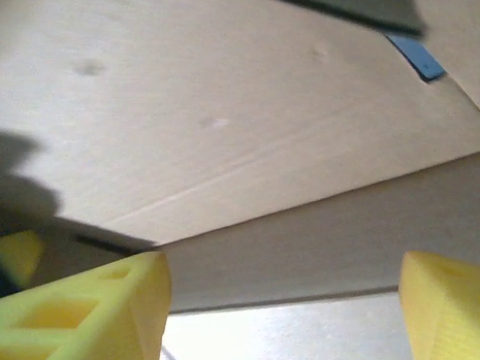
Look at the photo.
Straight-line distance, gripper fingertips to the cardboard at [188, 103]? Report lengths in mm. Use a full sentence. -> The gap from the gripper tips to the cardboard at [188, 103] is around 79 mm.
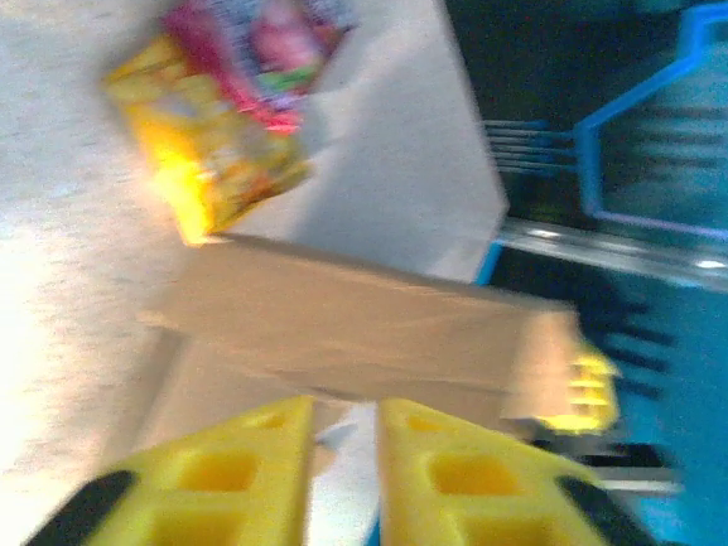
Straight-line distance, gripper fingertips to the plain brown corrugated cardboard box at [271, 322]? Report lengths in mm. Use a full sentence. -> The gap from the gripper tips to the plain brown corrugated cardboard box is around 132 mm.
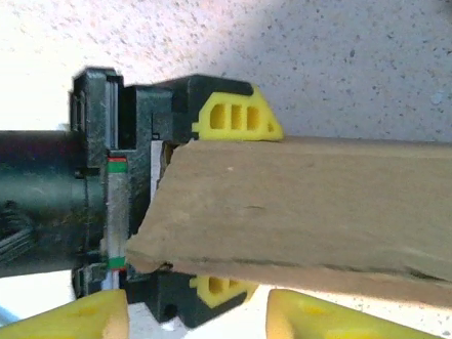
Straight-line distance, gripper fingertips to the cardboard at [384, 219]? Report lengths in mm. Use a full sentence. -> The gap from the gripper tips to the cardboard at [384, 219] is around 54 mm.
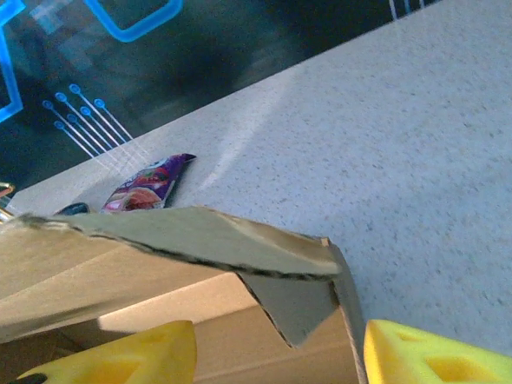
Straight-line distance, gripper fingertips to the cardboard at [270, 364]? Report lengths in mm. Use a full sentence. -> The gap from the gripper tips to the cardboard at [270, 364] is around 177 mm.
